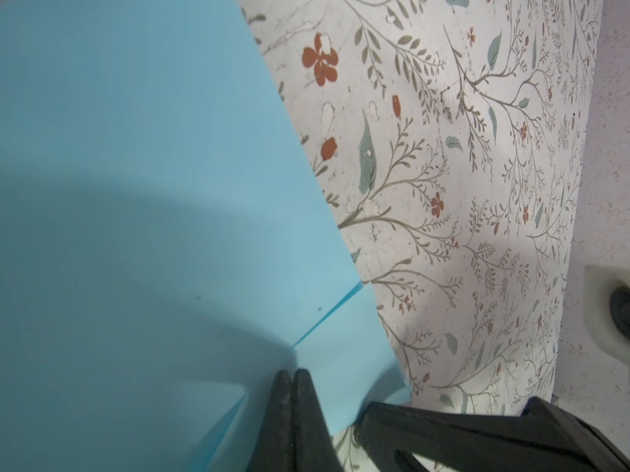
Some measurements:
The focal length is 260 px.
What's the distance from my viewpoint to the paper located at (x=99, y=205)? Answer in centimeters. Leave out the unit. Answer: 5.6
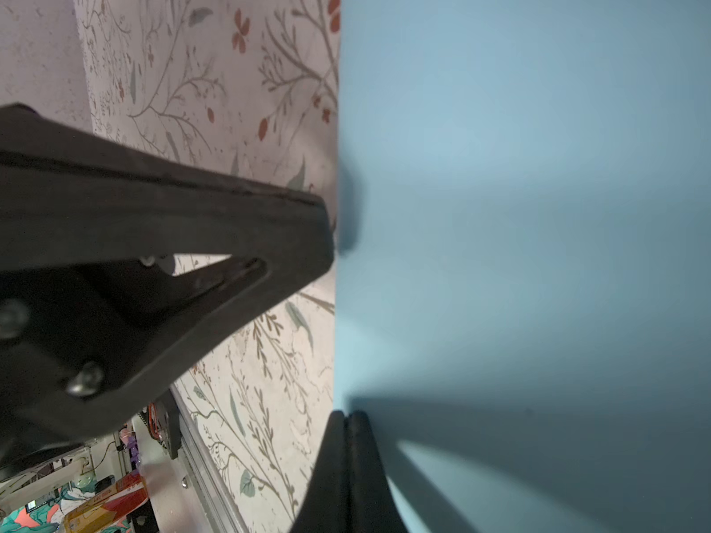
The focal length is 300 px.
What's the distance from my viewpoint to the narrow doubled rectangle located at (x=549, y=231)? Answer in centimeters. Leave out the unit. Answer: 4.9
